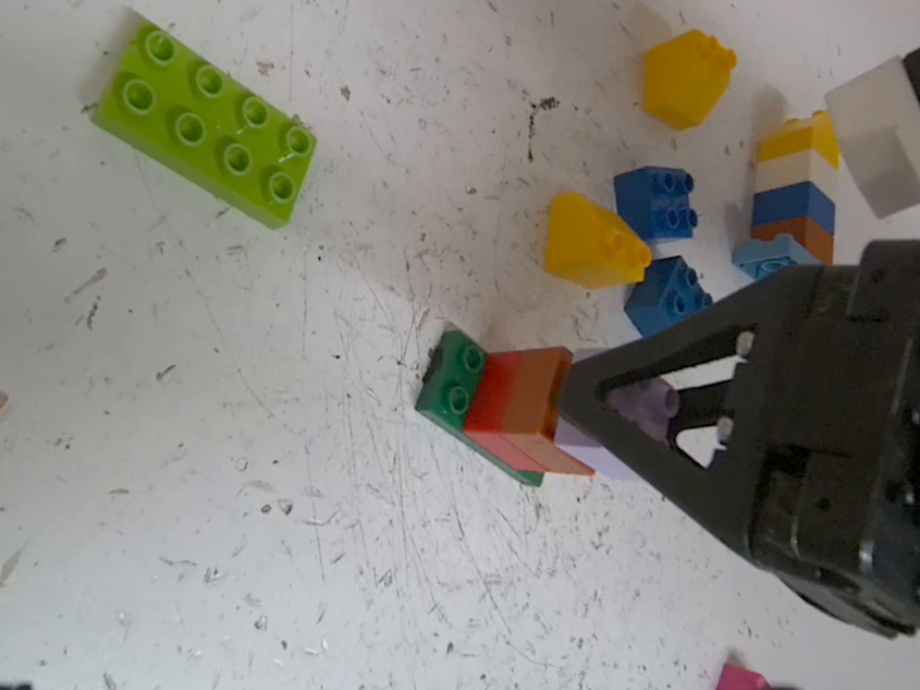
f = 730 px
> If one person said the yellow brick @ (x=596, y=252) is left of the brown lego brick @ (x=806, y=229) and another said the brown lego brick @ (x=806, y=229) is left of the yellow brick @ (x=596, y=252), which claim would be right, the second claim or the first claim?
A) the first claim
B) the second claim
A)
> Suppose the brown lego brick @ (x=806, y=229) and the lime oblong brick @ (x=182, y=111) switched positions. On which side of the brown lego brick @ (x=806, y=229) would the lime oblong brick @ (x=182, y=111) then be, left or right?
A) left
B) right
B)
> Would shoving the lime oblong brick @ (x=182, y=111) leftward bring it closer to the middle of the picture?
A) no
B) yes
A)
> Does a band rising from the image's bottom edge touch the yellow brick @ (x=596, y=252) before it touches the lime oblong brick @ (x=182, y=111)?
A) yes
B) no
A)
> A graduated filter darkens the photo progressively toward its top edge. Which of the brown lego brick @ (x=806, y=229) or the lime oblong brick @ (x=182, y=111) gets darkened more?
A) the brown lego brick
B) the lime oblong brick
B)
